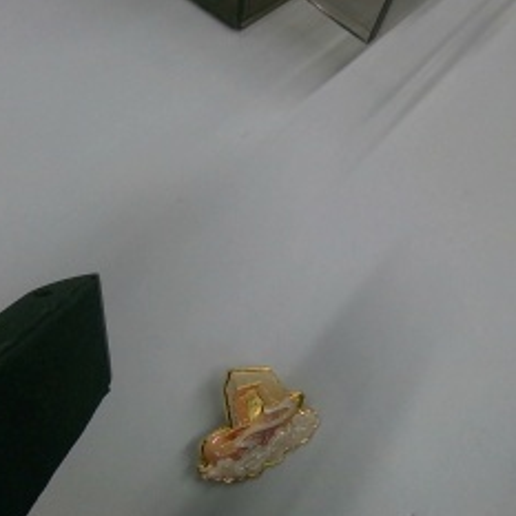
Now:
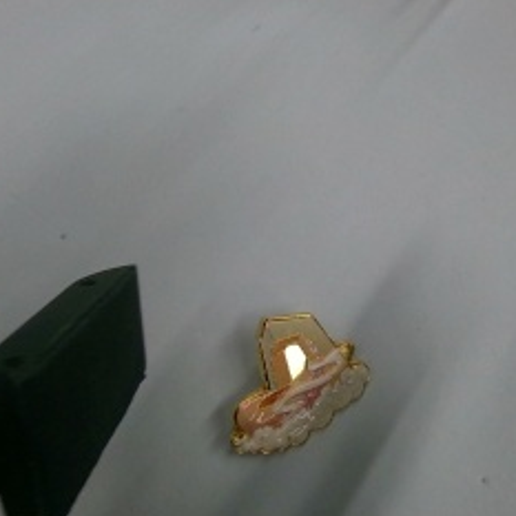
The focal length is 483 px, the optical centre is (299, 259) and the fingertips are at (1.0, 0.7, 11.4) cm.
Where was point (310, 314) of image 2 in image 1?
[268, 367]
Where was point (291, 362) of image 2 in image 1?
[249, 406]
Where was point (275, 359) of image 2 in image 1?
[237, 403]
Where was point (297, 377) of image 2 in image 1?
[255, 419]
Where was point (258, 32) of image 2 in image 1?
[246, 138]
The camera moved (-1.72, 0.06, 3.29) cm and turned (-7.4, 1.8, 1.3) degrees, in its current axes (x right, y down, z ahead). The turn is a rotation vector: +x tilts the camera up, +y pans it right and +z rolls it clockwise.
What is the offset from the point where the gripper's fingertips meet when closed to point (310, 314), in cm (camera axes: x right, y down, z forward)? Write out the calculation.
Same point in image 1: (268, 367)
Lens distortion: small
Without the rotation = (268, 367) rotated by (7.4, -1.8, -1.3) degrees = (255, 304)
Disparity in x = 255 - 310 = -55 px
Pixels from centre = 255 - 299 = -44 px
Depth = (focal length × move right - pixels from centre × move ahead) / disparity = (483 × (-1.72) - (-44) × 3.29) / (-55) = (-830.76 - (-144.76)) / (-55) = -686 / (-55) = 12.5 cm
Right of the camera = (x - centre x) × depth / focal length = (310 - 299) × 12.5 / 483 = 0.3 cm
Down from the camera = (y - centre y) × depth / focal length = (314 - 259) × 12.5 / 483 = 1.4 cm
From the fingertips = (right, down, depth) - fingertips = (0.3, 1.4, 12.5) - (1.0, 0.7, 11.4) = (-0.7, 0.7, 1.1) cm
Between the fingers? maybe
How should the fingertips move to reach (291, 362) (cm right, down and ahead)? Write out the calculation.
Same point in image 1: (249, 406)
Lens distortion: small
Without the rotation = (249, 406) rotated by (7.4, -1.8, -1.3) degrees = (238, 342)
Disparity in x = 238 - 291 = -53 px
Pixels from centre = 238 - 299 = -61 px
Depth = (focal length × move right - pixels from centre × move ahead) / disparity = (483 × (-1.72) - (-61) × 3.29) / (-53) = (-830.76 - (-200.69)) / (-53) = -630.07 / (-53) = 11.9 cm
Right of the camera = (x - centre x) × depth / focal length = (291 - 299) × 11.9 / 483 = -0.2 cm
Down from the camera = (y - centre y) × depth / focal length = (362 - 259) × 11.9 / 483 = 2.5 cm
From the fingertips = (right, down, depth) - fingertips = (-0.2, 2.5, 11.9) - (1.0, 0.7, 11.4) = (-1.2, 1.8, 0.5) cm
Between the fingers? no
